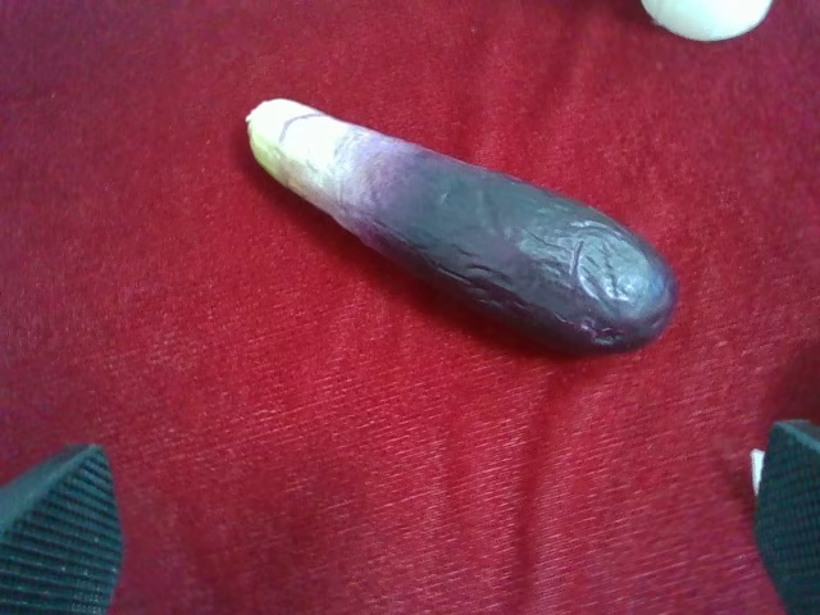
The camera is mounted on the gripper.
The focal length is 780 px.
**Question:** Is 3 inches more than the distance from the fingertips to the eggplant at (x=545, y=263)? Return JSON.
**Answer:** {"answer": false}

